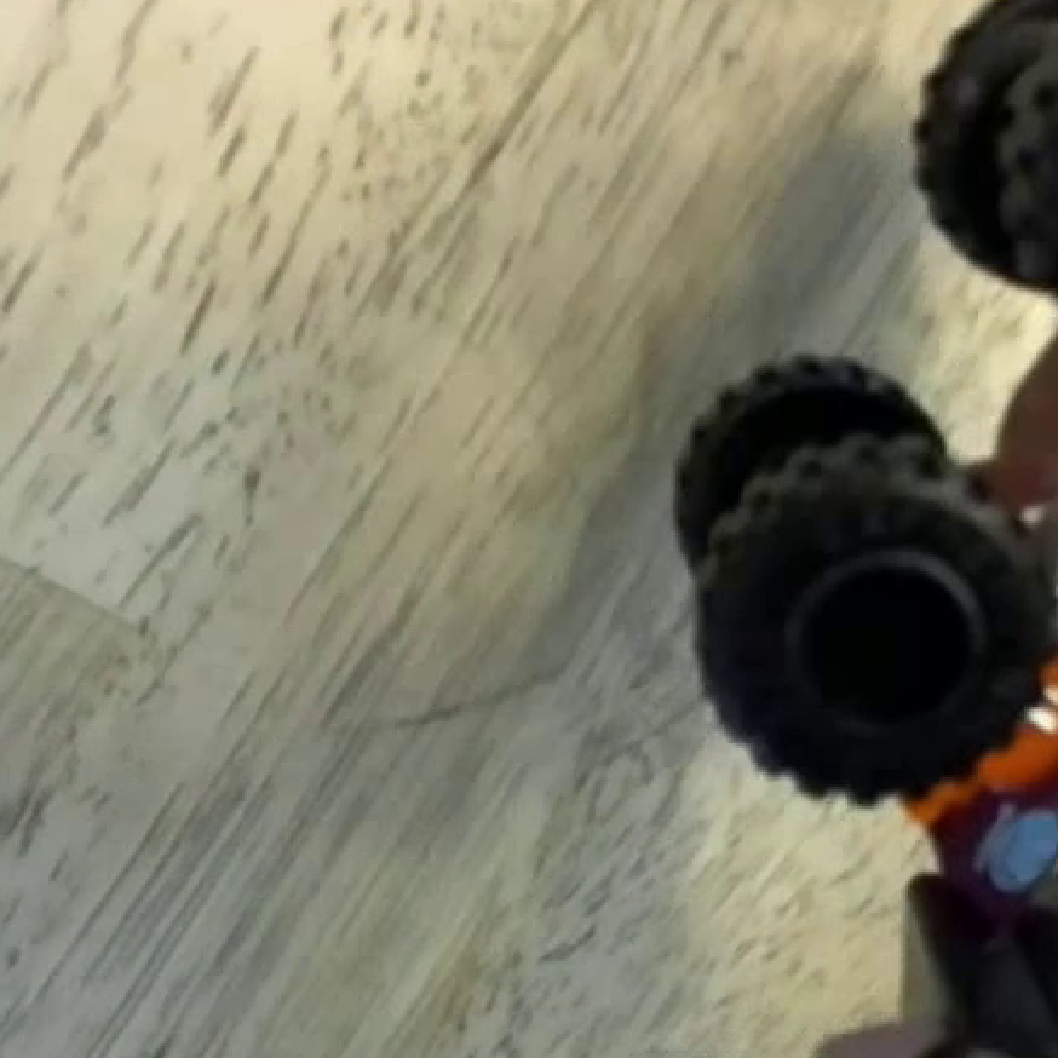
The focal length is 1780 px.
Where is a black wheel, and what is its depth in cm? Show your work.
Pixel: (877, 601)
Edge pixels: (747, 745), (988, 503)
Apparent size = √((988 − 747)² + (745 − 503)²) = 342 px
Actual size ≈ 2.6 cm
Distance = focal length × actual size ÷ apparent size = 1780 × 2.6 ÷ 342 = 13.5 cm
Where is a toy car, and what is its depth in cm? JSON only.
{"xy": [974, 621], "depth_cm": 13.4}
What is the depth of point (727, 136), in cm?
18.8
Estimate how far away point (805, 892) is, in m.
0.24
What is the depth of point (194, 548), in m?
0.18
